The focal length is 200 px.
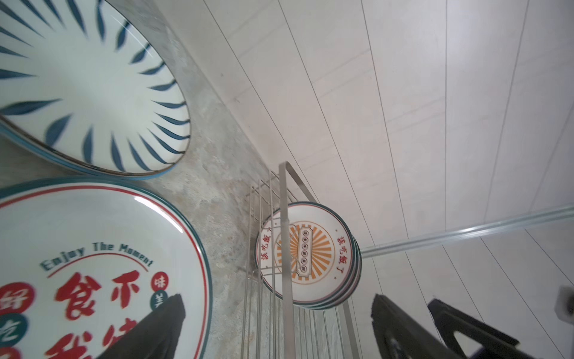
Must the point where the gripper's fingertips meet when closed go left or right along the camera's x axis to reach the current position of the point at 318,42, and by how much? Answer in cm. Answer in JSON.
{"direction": "right", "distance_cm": 8.6}

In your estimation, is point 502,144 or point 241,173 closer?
point 241,173

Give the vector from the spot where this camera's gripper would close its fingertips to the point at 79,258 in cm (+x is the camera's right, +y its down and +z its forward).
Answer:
(-15.1, -0.3, 5.9)

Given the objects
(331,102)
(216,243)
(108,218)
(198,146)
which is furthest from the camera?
(331,102)

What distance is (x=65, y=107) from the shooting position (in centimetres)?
17.9

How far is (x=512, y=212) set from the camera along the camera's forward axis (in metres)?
0.696

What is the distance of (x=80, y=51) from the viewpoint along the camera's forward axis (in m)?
0.205

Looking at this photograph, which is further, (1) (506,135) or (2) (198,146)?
(1) (506,135)

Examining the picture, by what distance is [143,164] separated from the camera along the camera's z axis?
22.6 centimetres

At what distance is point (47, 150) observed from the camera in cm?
15.1

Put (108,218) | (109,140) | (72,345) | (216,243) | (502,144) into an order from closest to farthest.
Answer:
(72,345) < (108,218) < (109,140) < (216,243) < (502,144)

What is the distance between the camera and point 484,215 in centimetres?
71.5

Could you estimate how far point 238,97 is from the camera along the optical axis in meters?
0.494

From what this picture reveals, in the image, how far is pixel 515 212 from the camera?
2.269 feet

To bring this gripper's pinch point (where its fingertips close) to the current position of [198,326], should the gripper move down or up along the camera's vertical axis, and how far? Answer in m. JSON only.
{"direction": "down", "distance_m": 0.082}

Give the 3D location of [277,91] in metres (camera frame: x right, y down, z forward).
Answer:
(-0.001, -0.223, 0.483)

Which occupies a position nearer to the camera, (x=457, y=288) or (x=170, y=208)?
(x=170, y=208)

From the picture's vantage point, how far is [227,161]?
410 millimetres

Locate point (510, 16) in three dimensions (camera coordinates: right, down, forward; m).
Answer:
(0.430, -0.302, 0.372)

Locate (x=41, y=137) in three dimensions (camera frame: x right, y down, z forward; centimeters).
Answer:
(-18.6, -4.0, 15.8)

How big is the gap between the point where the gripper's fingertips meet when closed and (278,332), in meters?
0.355

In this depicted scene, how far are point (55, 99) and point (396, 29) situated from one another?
52.8 cm

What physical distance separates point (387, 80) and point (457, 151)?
1.000 feet

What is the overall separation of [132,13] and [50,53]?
188mm

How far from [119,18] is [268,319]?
475mm

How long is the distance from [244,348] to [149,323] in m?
0.286

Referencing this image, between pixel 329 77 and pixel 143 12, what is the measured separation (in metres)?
0.364
